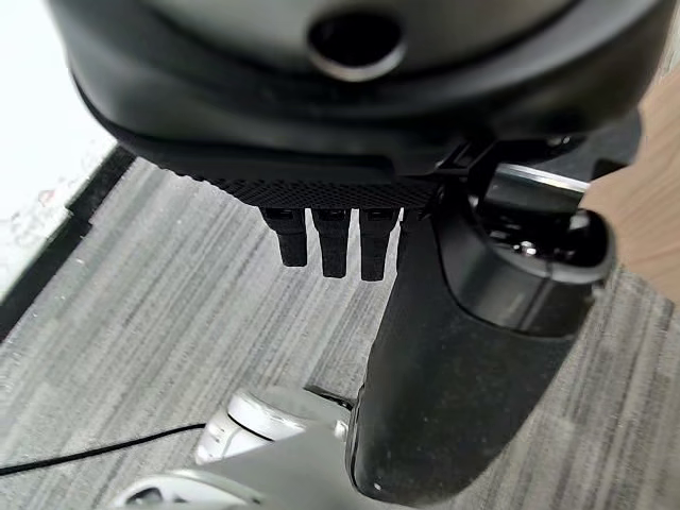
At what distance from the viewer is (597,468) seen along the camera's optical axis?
1.615ft

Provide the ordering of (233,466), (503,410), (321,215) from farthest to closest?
(233,466) > (321,215) > (503,410)

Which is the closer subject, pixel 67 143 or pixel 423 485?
pixel 423 485

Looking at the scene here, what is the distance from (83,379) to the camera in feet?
1.798

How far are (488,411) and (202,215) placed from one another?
26.26 inches

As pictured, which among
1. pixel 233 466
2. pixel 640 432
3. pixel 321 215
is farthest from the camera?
pixel 640 432

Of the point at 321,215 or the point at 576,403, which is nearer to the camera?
the point at 321,215

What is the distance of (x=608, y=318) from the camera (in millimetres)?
553

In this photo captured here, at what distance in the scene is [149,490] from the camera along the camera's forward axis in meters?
0.140

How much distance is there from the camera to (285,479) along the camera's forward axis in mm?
176

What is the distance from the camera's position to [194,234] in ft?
2.041

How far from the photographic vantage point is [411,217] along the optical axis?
0.275ft

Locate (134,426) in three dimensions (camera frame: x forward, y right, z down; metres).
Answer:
(0.528, -0.359, 0.259)

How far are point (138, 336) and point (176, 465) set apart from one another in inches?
8.81

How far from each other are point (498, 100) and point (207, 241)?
645mm

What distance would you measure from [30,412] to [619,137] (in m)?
0.805

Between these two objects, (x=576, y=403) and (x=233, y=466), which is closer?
(x=233, y=466)

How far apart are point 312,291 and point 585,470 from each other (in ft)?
1.695

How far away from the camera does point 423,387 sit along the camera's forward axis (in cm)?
6.7

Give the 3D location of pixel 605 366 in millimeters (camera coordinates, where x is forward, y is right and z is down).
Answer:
(532, 415, 162)

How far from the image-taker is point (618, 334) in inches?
21.46

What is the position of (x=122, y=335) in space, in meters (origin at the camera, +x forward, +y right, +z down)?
(0.568, -0.406, 0.118)
